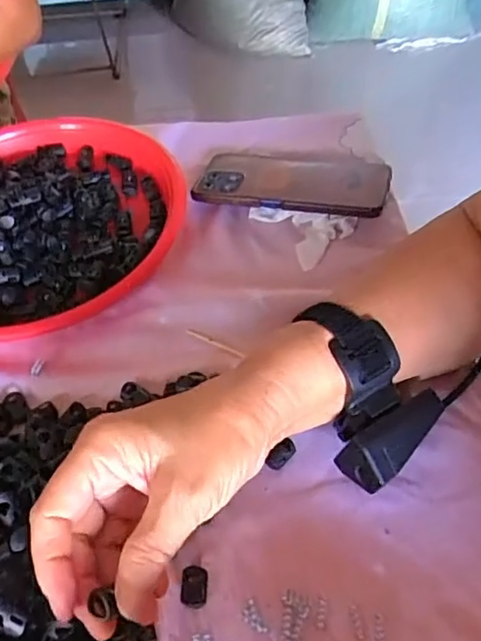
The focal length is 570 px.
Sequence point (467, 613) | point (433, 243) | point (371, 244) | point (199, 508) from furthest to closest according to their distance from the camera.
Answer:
point (371, 244) → point (433, 243) → point (467, 613) → point (199, 508)

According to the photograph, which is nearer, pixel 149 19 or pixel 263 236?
pixel 263 236

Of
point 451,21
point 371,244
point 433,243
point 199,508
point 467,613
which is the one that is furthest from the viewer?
point 451,21

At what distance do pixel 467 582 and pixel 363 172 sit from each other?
0.33 m

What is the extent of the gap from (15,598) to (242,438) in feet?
0.47

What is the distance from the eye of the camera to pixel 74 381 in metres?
0.39

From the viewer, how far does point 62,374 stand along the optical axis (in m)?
0.40

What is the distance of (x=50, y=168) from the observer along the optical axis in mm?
505

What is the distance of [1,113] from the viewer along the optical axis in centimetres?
77.9

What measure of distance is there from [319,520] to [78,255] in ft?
0.90

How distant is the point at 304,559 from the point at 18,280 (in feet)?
0.95

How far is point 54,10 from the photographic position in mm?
1805

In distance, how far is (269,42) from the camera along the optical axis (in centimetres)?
158.4

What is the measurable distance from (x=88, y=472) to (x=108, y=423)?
23 mm

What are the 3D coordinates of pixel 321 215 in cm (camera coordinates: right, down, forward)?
(6.6, -8.6, 46.6)

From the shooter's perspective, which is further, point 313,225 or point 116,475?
point 313,225

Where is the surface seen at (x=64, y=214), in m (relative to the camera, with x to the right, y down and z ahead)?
(-0.147, -0.089, 0.471)

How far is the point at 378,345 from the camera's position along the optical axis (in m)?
0.32

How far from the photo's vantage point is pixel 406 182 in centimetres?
176.9

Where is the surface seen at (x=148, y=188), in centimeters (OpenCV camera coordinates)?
(-8.2, -11.8, 50.5)

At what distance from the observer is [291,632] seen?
0.982 feet

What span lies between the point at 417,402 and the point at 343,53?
1507mm

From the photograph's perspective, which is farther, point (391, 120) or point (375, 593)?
point (391, 120)
